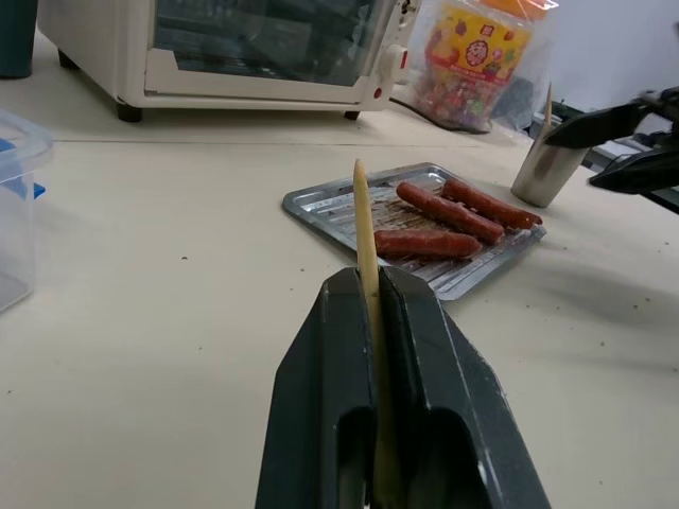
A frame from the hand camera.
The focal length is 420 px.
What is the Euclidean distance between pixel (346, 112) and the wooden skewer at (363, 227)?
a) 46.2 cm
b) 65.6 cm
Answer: a
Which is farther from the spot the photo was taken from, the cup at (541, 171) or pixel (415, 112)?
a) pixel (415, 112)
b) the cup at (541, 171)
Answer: a
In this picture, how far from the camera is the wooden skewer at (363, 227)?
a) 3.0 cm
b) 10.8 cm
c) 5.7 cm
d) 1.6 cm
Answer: b
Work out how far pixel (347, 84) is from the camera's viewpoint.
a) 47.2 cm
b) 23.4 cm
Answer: a
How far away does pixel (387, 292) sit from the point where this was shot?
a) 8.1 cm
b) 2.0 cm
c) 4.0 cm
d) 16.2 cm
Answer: a
